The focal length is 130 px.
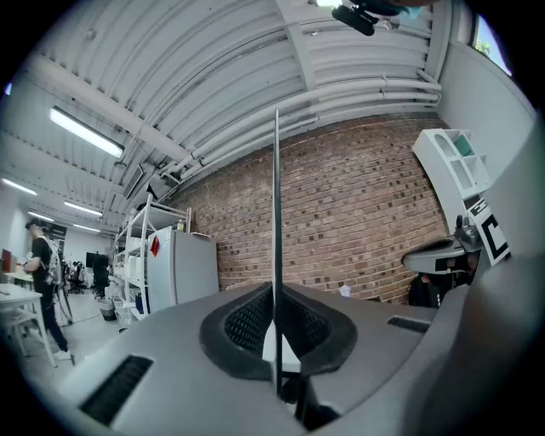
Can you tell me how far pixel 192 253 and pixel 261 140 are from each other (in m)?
1.38

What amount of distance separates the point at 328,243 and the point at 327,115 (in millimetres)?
1329

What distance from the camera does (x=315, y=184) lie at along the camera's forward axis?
1137 mm

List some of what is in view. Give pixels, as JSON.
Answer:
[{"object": "notebook", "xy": [277, 188]}]

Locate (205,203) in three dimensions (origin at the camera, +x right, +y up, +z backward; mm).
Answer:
(-901, 211, -1658)

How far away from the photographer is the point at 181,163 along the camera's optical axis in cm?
143.4

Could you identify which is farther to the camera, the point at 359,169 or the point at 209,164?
the point at 209,164

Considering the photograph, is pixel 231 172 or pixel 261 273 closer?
pixel 261 273

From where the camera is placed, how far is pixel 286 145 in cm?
137.8

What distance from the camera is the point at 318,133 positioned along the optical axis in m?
1.26

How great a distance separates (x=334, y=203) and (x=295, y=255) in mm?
560

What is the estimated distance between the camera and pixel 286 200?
1.21 m

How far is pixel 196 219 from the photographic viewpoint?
1668 millimetres

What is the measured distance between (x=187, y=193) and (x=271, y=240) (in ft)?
5.61

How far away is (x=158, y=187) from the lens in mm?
1807

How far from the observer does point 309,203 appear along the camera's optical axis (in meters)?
1.12

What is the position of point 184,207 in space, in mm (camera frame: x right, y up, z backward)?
(-1417, 195, -1872)

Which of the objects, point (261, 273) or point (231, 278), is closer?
point (261, 273)
